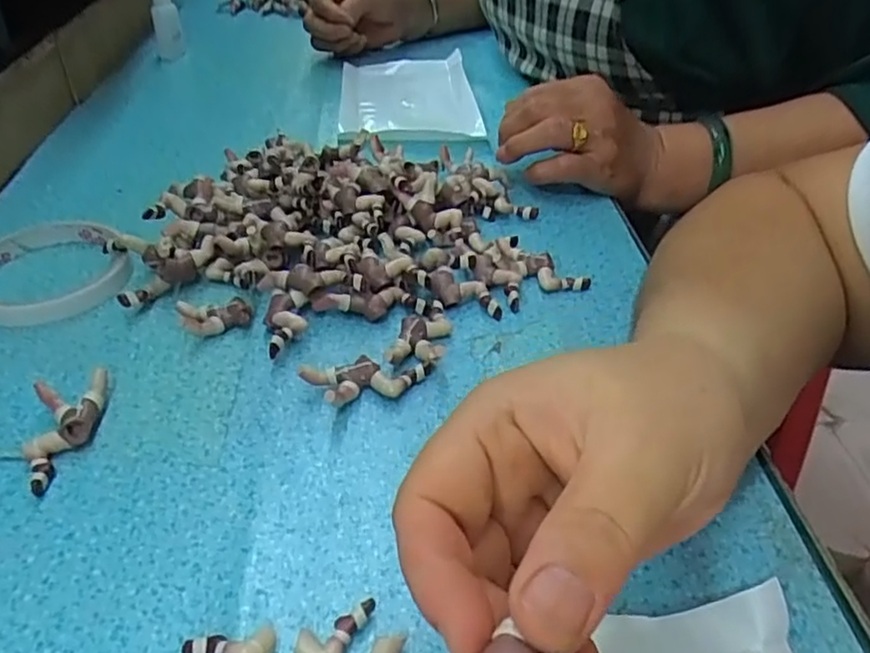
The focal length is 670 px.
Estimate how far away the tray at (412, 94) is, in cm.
61.2
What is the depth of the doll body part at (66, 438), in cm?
28.1
